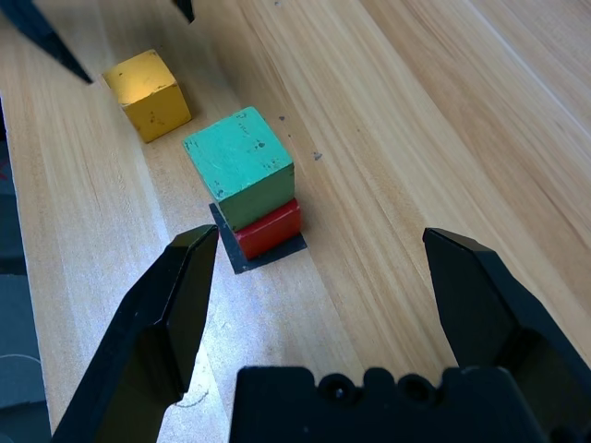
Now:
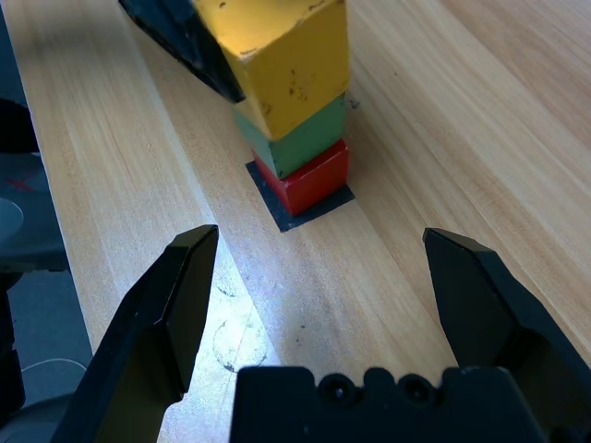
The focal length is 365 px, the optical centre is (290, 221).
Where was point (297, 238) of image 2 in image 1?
[249, 281]
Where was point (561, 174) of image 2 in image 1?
[493, 242]
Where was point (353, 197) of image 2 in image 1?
[305, 246]
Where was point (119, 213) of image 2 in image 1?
[84, 241]
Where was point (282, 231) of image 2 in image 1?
[236, 272]
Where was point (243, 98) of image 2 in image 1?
moved
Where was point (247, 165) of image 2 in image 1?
[211, 206]
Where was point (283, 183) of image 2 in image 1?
[236, 235]
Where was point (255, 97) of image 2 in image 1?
moved
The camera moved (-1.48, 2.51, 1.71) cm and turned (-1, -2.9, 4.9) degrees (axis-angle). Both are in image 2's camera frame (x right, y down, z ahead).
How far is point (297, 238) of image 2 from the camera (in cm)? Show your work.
In image 1: (249, 281)
Lens distortion: small
Corrected for the turn = (249, 281) rotated by (1, 2.9, -4.9) degrees = (273, 277)
Shift in y = 277 − 238 = 39 px
Pixels from centre = 277 − 221 = 56 px
Depth = (focal length × move down − pixels from centre × move ahead) / shift = (365 × 2.51 − 56 × 1.71) / 39 = (916.15 − 95.76) / 39 = 820.39 / 39 = 21.0 cm
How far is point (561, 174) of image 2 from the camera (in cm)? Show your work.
In image 1: (493, 242)
Lens distortion: small
Corrected for the turn = (493, 242) rotated by (1, 2.9, -4.9) degrees = (519, 217)
Shift in y = 217 − 174 = 43 px
Pixels from centre = 217 − 221 = -4 px
Depth = (focal length × move down − pixels from centre × move ahead) / shift = (365 × 2.51 − (-4) × 1.71) / 43 = (916.15 − (-6.84)) / 43 = 922.99 / 43 = 21.5 cm
